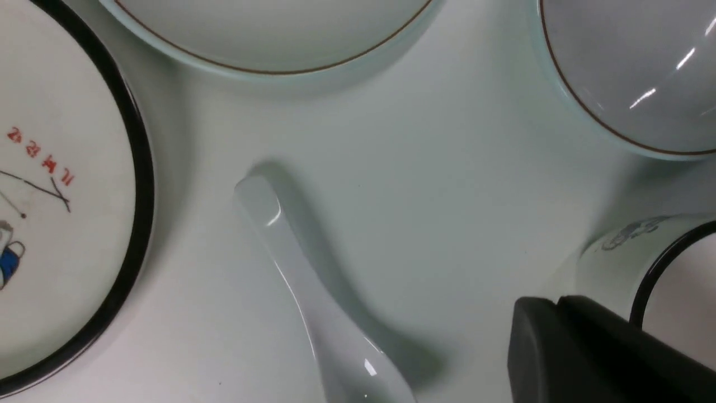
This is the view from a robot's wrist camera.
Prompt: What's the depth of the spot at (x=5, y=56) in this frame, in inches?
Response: 8.4

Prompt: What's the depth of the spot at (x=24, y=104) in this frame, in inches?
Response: 8.5

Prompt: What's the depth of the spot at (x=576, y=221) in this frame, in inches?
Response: 9.8

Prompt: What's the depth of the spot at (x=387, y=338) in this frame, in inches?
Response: 9.7

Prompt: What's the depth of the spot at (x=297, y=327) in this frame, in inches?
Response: 9.5

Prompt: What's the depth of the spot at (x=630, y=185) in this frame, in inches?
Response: 9.8

